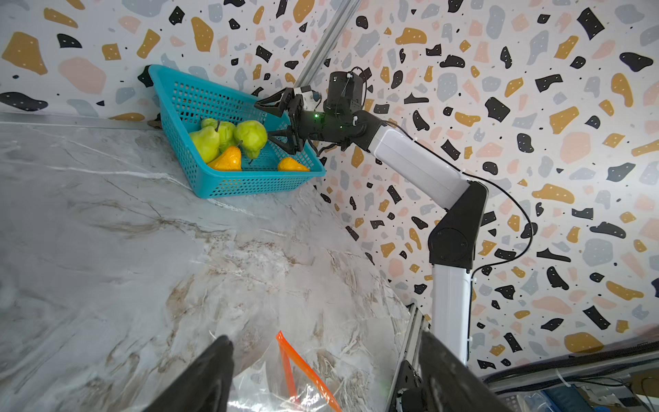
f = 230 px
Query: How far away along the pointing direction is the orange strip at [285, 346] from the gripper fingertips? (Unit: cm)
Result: about 19.7 cm
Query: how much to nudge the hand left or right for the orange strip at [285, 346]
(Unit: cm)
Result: left by 6.9 cm
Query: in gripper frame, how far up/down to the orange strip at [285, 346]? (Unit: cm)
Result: down by 28.2 cm
